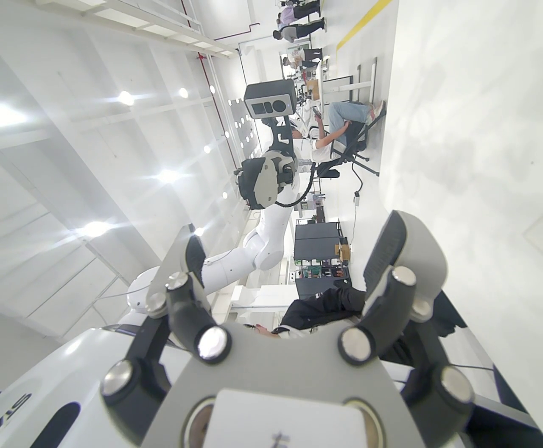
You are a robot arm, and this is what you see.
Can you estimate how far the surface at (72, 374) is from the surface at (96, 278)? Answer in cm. Best guess: 507.5 centimeters.
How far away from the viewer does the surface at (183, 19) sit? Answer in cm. Around 551.3 centimeters.
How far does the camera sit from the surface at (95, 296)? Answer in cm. Its depth is about 370.2 centimeters.
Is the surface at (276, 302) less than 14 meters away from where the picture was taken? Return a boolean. true
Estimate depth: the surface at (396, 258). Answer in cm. 7.8 centimeters, roughly.
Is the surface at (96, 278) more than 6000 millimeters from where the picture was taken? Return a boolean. false
